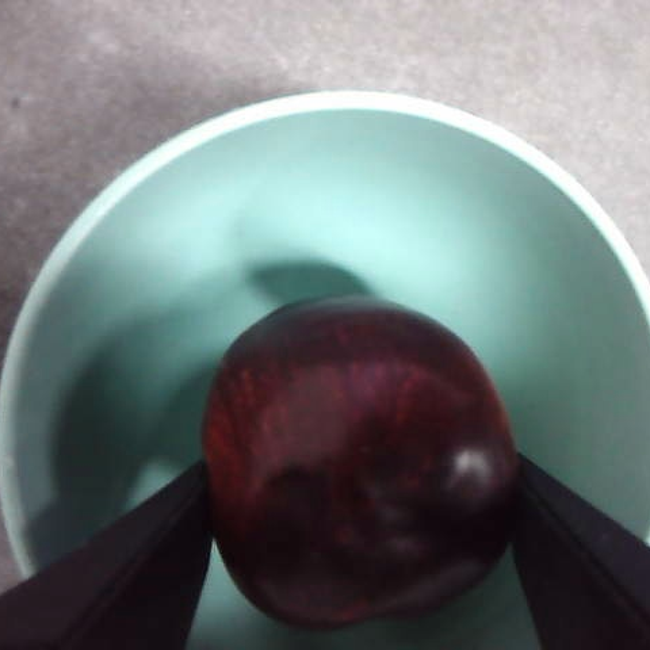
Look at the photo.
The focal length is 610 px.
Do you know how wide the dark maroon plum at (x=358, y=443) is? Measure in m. 0.052 metres
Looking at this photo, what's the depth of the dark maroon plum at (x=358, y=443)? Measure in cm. 9.7 centimetres
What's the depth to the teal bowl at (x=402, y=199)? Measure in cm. 13.7 centimetres
